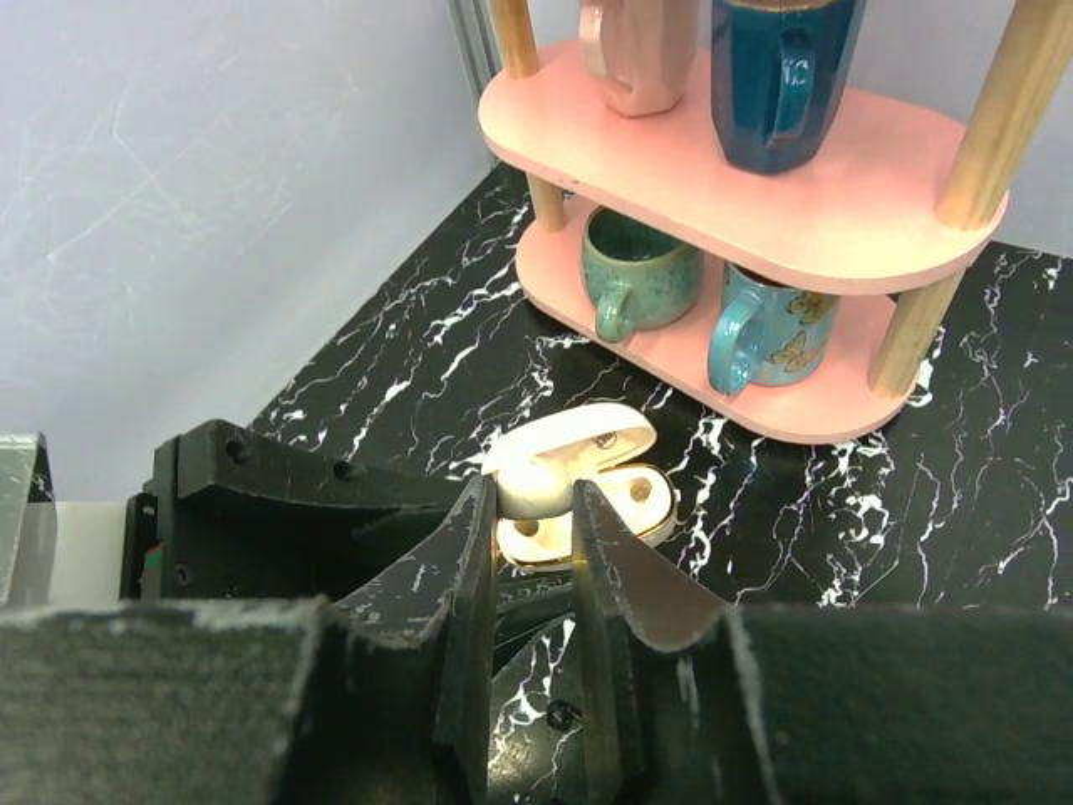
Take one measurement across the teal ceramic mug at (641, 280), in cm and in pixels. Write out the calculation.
Actual span ≈ 9.9 cm
Edge pixels: (583, 271), (699, 289)
Apparent span = √((699 - 583)² + (289 - 271)²) = 117 px
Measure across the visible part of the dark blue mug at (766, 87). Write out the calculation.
Actual span ≈ 7.3 cm
Edge pixels: (713, 87), (844, 87)
Apparent span = 844 - 713 = 131 px
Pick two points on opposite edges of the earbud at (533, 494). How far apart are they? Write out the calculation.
Actual span ≈ 1.3 cm
Edge pixels: (533, 458), (533, 519)
Apparent span = 519 - 458 = 61 px
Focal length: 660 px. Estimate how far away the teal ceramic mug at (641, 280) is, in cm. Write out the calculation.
Depth = focal length × actual span / apparent span = 660 × 9.9 / 117 = 55.8 cm
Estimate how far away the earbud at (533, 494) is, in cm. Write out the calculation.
Depth = focal length × actual span / apparent span = 660 × 1.3 / 61 = 14.1 cm
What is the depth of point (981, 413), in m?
0.516
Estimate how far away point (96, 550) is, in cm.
15.7
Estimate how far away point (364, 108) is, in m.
0.668
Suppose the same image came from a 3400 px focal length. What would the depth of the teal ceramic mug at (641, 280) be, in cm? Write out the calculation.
Depth = focal length × actual span / apparent span = 3400 × 9.9 / 117 = 287.7 cm
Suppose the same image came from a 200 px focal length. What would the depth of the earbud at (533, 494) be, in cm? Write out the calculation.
Depth = focal length × actual span / apparent span = 200 × 1.3 / 61 = 4.3 cm
